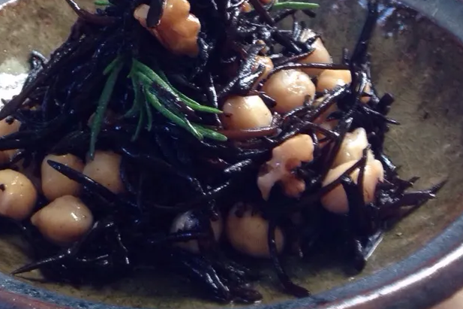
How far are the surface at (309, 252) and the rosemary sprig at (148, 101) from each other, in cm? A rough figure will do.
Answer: 5 cm
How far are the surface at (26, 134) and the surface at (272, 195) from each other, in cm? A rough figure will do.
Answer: 6 cm
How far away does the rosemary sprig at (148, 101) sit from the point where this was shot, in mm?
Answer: 264 mm
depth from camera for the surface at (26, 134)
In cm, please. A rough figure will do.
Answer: 29 cm
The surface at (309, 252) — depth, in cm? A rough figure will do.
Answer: 27 cm
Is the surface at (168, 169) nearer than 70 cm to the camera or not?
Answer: yes
